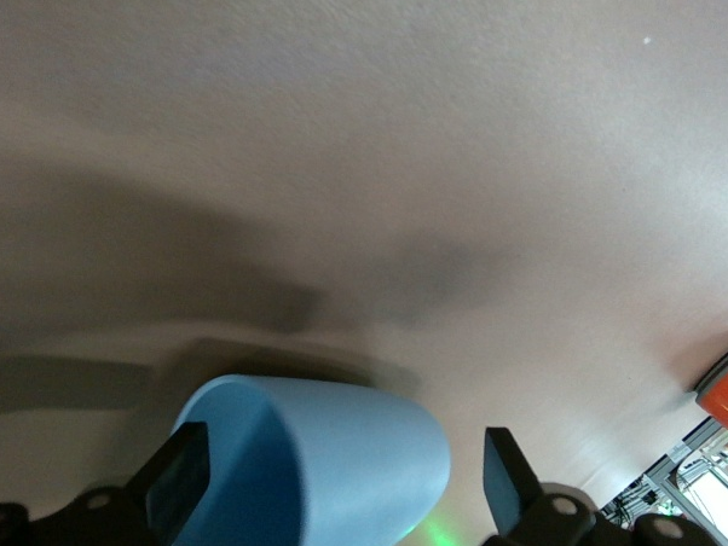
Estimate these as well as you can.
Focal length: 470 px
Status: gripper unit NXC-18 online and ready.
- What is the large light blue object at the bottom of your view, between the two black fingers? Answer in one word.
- Cup
- How far off is the surface at 76,122 from whoever took this picture? Measure in cm.
- The depth is 10.6 cm.
- camera to the surface at 612,33 distance pls
Measure in cm.
- The surface at 612,33 sits about 16.6 cm away.
- In terms of depth, which comes first from the camera: the surface at 432,378 or the cup at 348,463?
- The cup at 348,463 is closer.
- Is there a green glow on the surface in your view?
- Yes, there is a green glow on the surface near the bottom of the view.
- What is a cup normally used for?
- A cup is normally used for holding drinks.
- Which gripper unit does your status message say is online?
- Unit NXC-18
